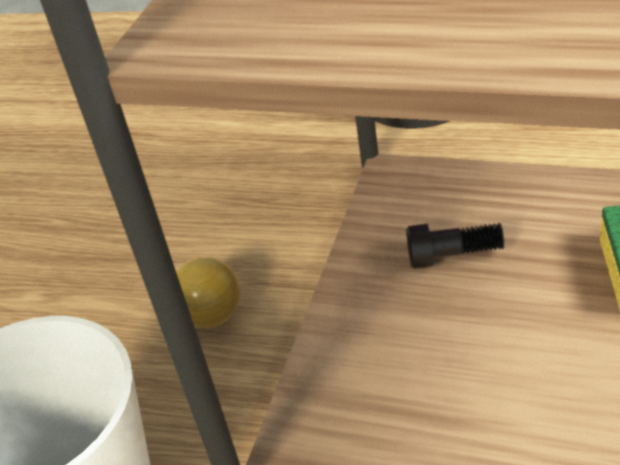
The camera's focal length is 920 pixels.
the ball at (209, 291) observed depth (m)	0.501
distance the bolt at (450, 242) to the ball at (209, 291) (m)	0.136
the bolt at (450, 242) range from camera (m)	0.511
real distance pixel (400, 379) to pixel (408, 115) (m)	0.236
